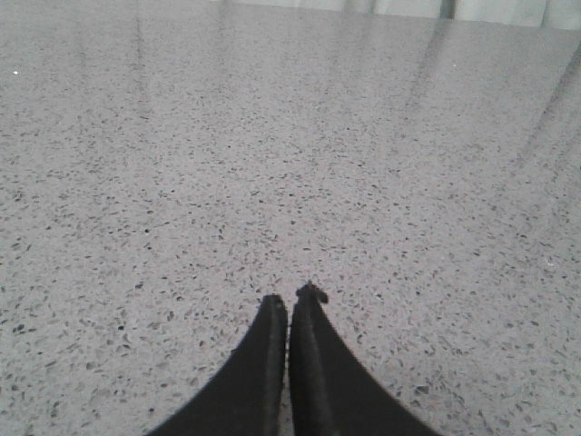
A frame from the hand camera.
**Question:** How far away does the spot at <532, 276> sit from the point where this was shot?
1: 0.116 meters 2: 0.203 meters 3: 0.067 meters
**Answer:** 2

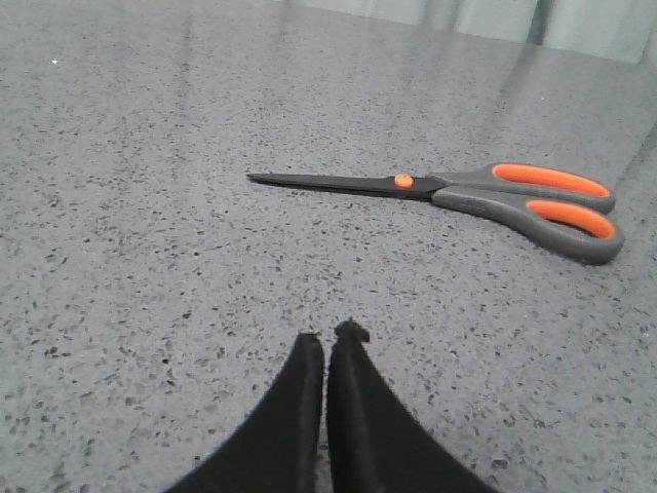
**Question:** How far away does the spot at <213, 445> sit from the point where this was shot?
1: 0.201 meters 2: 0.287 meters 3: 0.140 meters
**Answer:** 3

